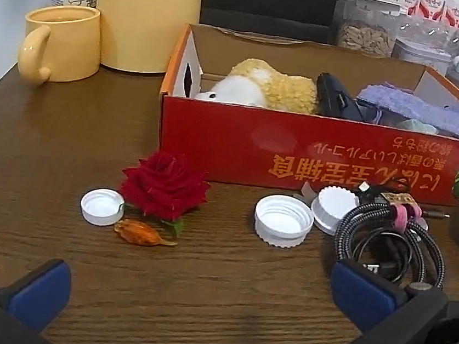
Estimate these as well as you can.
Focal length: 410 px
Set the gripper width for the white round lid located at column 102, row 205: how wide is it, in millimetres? 30
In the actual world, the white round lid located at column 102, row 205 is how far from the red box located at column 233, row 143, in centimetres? 10.6
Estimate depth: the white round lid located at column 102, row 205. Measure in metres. 0.278
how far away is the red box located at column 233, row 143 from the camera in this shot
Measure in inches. 12.1
